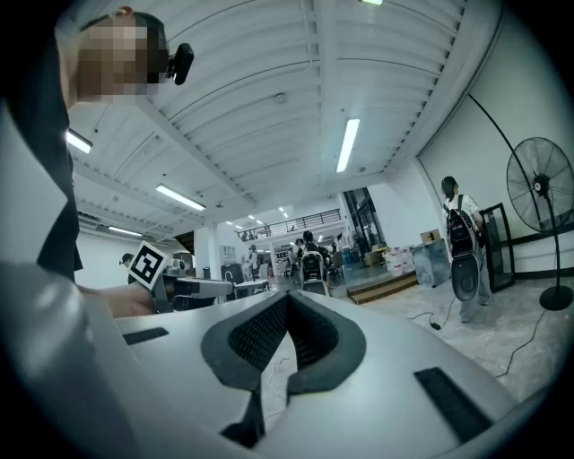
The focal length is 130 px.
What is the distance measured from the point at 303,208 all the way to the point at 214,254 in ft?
15.40

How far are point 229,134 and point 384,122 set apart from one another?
2.51 metres

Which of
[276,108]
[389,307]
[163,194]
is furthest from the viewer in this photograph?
[163,194]

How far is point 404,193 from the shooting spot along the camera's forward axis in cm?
277.7

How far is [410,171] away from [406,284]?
2.50 meters

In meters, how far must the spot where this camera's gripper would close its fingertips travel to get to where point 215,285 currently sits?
0.18

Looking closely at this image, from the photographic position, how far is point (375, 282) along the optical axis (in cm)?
267.0

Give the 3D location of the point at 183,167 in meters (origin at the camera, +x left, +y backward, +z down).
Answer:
(1.807, -1.885, -0.993)

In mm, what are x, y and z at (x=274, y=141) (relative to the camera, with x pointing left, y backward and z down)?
(208, -1912, -1306)

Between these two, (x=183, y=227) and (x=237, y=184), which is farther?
(x=183, y=227)

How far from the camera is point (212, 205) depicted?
11.232 feet

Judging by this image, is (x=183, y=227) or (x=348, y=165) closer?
(x=348, y=165)

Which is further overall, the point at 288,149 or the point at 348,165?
the point at 348,165

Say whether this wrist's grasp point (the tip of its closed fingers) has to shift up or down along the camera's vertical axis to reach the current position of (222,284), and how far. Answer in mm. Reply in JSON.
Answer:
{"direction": "down", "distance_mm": 63}

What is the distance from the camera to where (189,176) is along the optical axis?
7.024 feet

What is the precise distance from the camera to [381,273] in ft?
9.90

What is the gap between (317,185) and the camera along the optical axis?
353.7 cm

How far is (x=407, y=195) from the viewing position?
266.5 centimetres

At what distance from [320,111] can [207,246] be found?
15.202 ft

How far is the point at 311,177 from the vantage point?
3152 millimetres

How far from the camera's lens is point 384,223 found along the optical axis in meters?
4.07

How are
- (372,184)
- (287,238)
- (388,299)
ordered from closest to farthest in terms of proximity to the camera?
(388,299), (372,184), (287,238)

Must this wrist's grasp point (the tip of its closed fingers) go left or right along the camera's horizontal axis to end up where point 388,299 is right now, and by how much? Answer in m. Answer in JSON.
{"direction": "right", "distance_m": 1.894}

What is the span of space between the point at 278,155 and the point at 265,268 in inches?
133.34

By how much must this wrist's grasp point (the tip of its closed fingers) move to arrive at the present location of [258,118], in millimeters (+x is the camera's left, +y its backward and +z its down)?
(377, -1374, -1437)

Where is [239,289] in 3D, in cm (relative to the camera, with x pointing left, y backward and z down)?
(119.6, -300.0, 157.1)

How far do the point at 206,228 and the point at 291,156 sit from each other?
12.059 ft
